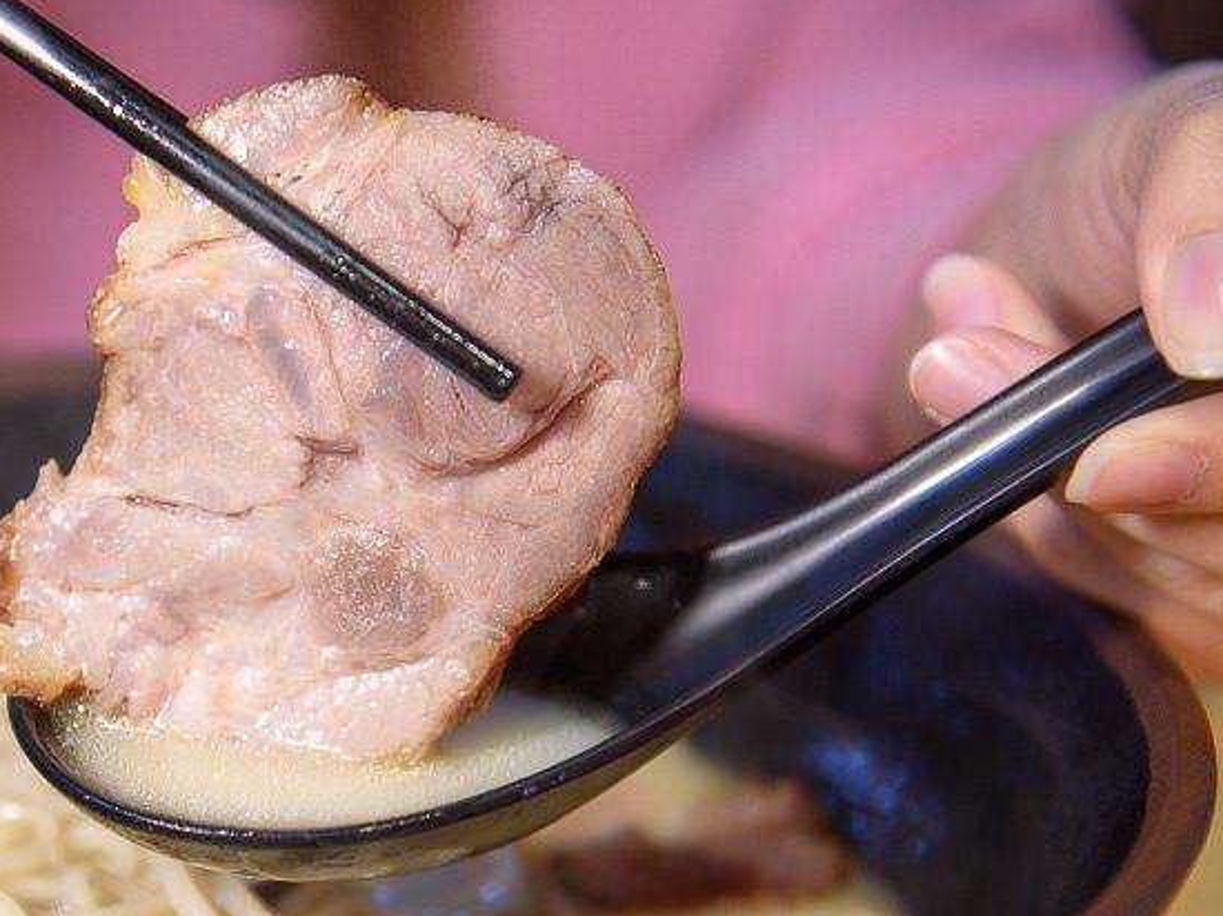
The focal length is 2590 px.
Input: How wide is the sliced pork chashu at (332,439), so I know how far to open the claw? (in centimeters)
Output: Roughly 6.6 cm.
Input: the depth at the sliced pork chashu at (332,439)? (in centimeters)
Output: Roughly 30.5 cm.
